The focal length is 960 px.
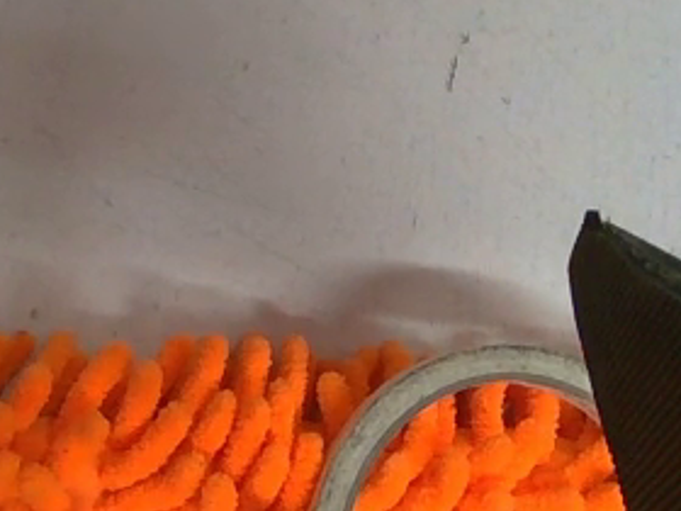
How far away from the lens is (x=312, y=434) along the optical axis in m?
0.22

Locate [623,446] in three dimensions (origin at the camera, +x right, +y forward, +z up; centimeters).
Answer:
(3.7, 13.3, -2.5)

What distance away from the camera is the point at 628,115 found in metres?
0.28

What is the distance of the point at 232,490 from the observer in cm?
20.5

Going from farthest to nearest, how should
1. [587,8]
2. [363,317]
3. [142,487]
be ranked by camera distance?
[587,8] > [363,317] > [142,487]

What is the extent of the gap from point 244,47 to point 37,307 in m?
0.09

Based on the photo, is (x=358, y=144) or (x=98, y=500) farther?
(x=358, y=144)

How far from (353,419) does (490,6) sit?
125 mm

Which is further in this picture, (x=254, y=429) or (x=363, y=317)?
(x=363, y=317)

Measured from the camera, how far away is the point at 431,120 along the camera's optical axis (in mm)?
261

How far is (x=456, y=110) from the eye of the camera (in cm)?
26.3

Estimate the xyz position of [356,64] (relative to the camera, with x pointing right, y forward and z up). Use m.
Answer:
(0.004, 0.256, 0.052)

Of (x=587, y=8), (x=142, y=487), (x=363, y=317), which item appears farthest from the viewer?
(x=587, y=8)

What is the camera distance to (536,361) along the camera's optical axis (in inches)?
8.91

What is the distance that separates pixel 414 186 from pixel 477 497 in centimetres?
8.2

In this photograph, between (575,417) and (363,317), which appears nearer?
(575,417)

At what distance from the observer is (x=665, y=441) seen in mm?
119

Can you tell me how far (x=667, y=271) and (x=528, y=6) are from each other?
0.547 feet

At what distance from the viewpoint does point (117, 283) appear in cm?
23.7

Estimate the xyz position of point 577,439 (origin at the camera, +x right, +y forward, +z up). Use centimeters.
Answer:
(5.4, 23.1, -4.1)

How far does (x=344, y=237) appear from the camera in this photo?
0.25m

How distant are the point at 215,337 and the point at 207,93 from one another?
0.06 meters

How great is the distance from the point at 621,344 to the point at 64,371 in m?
0.14
